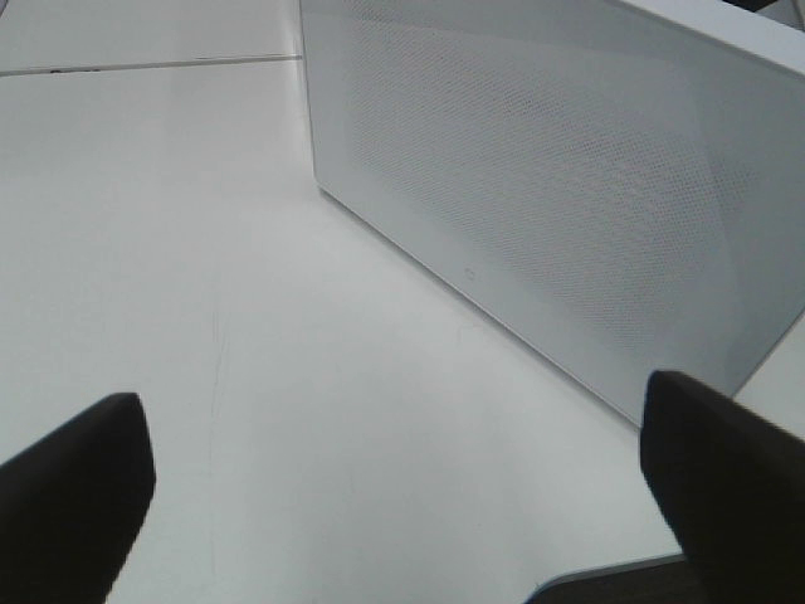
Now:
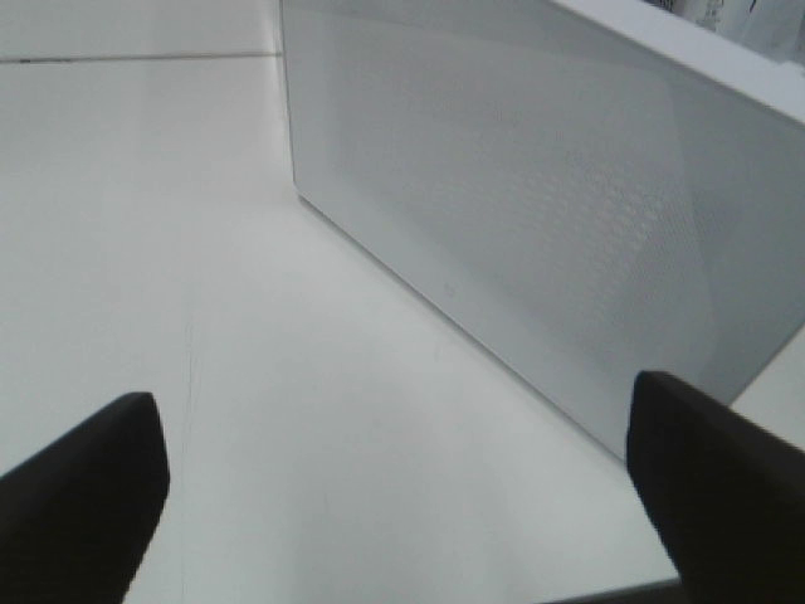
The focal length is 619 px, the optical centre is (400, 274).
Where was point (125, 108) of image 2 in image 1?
[152, 111]
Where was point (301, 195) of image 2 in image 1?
[322, 188]
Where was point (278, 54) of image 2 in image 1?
[298, 57]
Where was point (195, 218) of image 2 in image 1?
[221, 213]
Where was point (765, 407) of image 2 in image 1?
[791, 388]
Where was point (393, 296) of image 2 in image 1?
[414, 284]
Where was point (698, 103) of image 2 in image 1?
[712, 68]
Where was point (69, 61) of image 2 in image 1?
[98, 67]
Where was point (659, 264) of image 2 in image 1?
[679, 235]
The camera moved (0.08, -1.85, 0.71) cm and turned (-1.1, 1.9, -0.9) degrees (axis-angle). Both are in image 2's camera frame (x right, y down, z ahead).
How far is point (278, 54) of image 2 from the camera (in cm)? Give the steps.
Same point in image 1: (298, 57)
Lens distortion: small
Without the rotation = (298, 57) rotated by (1.1, -1.9, 0.9) degrees = (280, 40)
Parallax in y = 40 - 54 = -14 px
Pixels from centre = 40 - 274 = -234 px
Depth = (focal length × move down - pixels from centre × move ahead) / parallax = (619 × (-1.85) - (-234) × 0.71) / (-14) = (-1145.15 - (-166.14)) / (-14) = -979.01 / (-14) = 69.9 cm
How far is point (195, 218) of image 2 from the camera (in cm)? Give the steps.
Same point in image 1: (221, 213)
Lens distortion: small
Without the rotation = (221, 213) rotated by (1.1, -1.9, 0.9) degrees = (199, 197)
Parallax in y = 197 - 218 = -21 px
Pixels from centre = 197 - 274 = -77 px
Depth = (focal length × move down - pixels from centre × move ahead) / parallax = (619 × (-1.85) - (-77) × 0.71) / (-21) = (-1145.15 - (-54.67)) / (-21) = -1090.48 / (-21) = 51.9 cm
